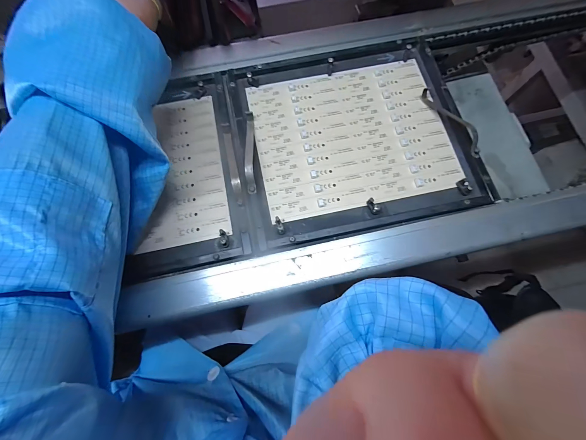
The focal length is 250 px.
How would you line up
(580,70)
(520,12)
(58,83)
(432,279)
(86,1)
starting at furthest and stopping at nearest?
(432,279)
(580,70)
(520,12)
(86,1)
(58,83)

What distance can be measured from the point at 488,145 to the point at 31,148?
0.624 m

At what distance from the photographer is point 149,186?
267mm

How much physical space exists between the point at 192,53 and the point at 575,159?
3.130ft

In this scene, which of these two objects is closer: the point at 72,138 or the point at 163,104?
the point at 72,138

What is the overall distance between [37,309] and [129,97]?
0.171 m

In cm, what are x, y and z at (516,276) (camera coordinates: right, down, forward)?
(57.3, 14.5, 65.1)

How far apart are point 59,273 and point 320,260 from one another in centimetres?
22.5

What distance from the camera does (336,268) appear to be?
0.969ft

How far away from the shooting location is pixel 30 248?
14.9 cm

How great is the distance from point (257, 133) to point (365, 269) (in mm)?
226

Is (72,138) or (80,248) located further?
(72,138)

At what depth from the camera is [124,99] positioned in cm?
21.4

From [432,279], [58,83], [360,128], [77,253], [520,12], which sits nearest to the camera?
[77,253]

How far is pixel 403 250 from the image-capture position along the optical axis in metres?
0.297

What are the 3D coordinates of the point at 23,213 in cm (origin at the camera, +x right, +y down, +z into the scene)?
(-16.4, -0.4, 15.5)

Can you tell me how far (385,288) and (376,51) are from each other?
396 millimetres

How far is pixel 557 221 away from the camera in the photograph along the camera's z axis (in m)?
0.308

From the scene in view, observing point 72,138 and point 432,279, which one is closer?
point 72,138

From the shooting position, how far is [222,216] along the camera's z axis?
320 mm

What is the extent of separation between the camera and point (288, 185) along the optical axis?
1.088 ft

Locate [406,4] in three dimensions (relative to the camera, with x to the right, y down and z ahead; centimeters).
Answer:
(21.1, -39.8, 46.8)

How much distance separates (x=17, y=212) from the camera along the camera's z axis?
0.153 metres
